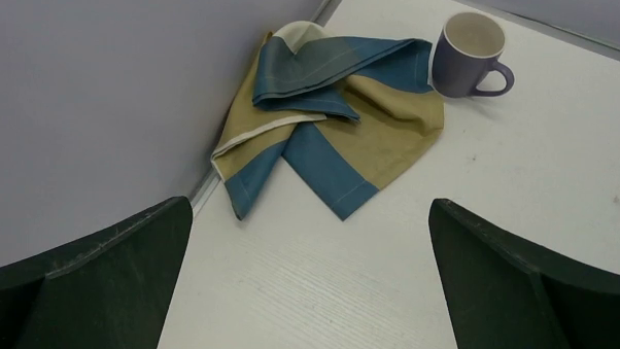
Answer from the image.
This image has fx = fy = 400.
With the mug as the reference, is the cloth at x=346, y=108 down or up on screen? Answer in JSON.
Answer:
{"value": "down"}
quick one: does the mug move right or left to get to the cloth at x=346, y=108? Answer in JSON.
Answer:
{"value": "left"}
